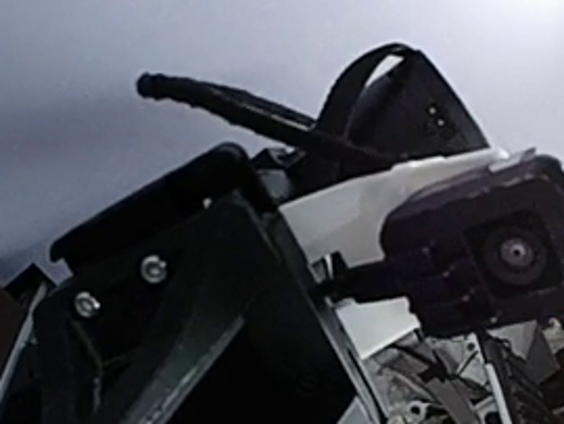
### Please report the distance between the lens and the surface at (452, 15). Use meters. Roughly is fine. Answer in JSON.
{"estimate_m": 0.69}

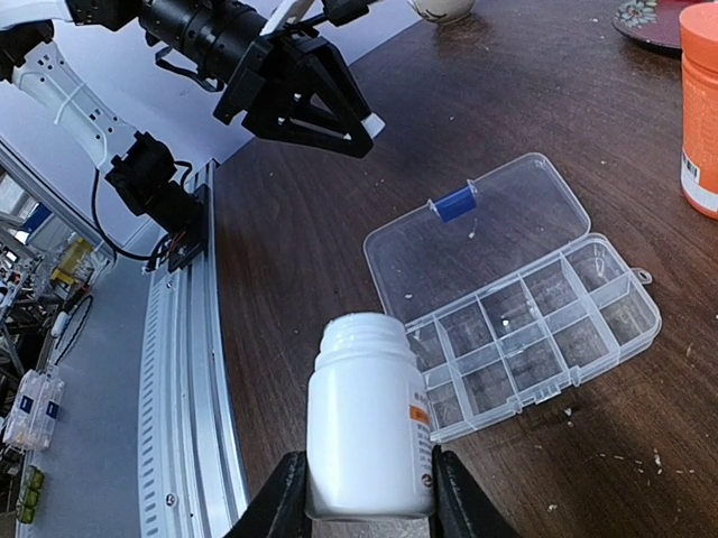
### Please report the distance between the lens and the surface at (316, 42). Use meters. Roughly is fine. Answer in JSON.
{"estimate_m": 0.23}

